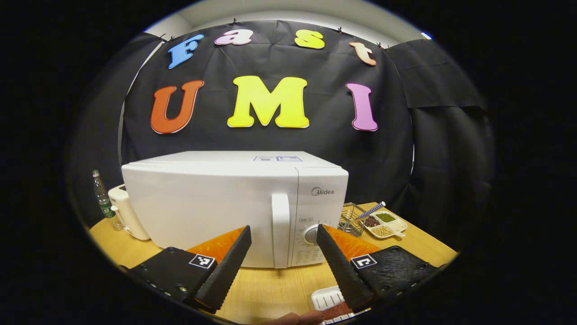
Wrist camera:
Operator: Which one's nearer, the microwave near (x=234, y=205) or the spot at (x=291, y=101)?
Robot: Going with the microwave near (x=234, y=205).
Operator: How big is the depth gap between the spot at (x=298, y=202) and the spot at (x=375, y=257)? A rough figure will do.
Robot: 11 cm.
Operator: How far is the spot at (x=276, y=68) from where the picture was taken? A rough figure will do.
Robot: The spot at (x=276, y=68) sits about 54 cm away.
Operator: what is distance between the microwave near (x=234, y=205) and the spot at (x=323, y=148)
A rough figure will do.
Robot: ~50 cm
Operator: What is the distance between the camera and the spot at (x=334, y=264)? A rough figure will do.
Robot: 8 cm from the camera.
